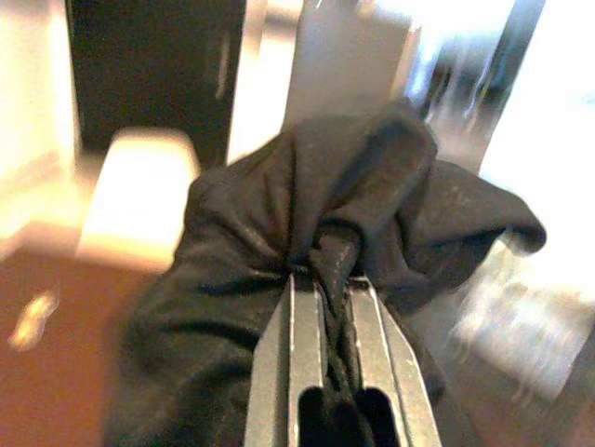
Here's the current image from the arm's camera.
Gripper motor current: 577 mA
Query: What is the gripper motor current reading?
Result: The gripper motor current reads 577 mA.
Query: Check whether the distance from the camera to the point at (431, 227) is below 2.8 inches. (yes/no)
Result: No.
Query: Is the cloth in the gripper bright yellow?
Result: No, the cloth in the gripper is black.
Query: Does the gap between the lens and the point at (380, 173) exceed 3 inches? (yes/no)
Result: Yes.
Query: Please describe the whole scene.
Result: A gripper is pinching a piece of dark, crumpled fabric that fills much of the view. Behind it is a blurry indoor space with a reddish-brown surface on the left, a pale chair-like shape and a very bright area on the right.
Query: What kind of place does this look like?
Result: It looks like a brightly lit indoor room, though the background is too blurry to say more.
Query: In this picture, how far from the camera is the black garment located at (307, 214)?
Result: Approx. 4.1 inches.
